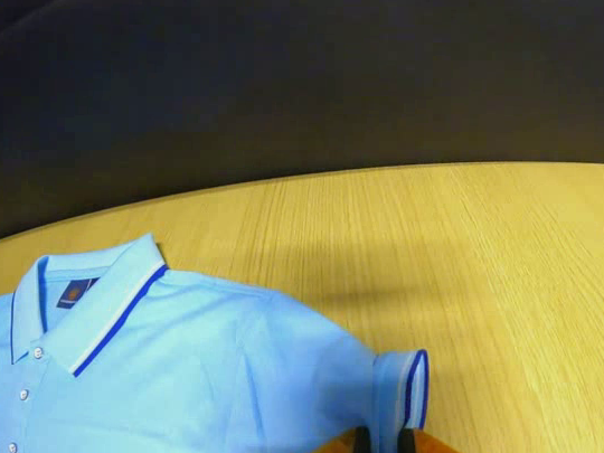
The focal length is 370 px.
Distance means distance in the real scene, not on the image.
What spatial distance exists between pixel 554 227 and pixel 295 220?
0.655ft

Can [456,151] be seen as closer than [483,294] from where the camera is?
No

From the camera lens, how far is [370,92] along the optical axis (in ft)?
0.852

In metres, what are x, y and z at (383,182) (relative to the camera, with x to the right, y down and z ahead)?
(0.069, -0.044, 0.307)

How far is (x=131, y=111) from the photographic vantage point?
26.5 centimetres

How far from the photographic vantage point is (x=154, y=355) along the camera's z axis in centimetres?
19.9

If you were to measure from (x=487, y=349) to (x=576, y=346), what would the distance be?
5.5cm

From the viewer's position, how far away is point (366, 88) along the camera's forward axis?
257 millimetres

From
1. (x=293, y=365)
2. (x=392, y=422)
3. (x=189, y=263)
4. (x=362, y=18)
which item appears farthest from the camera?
(x=189, y=263)

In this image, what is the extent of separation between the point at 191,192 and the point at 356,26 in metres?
0.233

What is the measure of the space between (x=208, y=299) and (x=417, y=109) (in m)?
0.227

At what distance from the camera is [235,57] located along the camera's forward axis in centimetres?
23.4

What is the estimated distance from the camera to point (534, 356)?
14.8cm

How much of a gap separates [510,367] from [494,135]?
0.235 metres

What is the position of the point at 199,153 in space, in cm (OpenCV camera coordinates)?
(-9.5, -7.6, 31.4)

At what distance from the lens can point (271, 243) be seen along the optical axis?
0.268 meters

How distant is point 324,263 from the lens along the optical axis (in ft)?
0.789

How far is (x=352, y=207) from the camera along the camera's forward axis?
0.286 meters

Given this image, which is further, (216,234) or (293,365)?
(216,234)

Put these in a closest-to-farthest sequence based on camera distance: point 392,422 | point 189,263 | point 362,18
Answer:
point 392,422 → point 362,18 → point 189,263

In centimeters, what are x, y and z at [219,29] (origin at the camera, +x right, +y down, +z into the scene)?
(-6.6, -15.7, 21.4)

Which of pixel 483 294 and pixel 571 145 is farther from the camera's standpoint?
pixel 571 145

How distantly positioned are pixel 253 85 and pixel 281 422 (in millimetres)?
252
